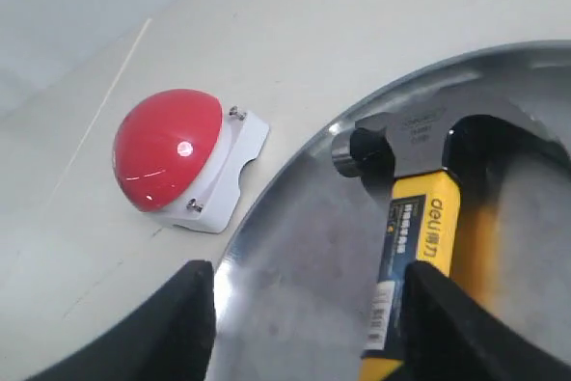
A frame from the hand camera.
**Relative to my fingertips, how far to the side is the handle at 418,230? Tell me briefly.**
37 millimetres to the right to line up with the handle at 418,230.

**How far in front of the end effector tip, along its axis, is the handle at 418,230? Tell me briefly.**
42 millimetres along the approach axis.

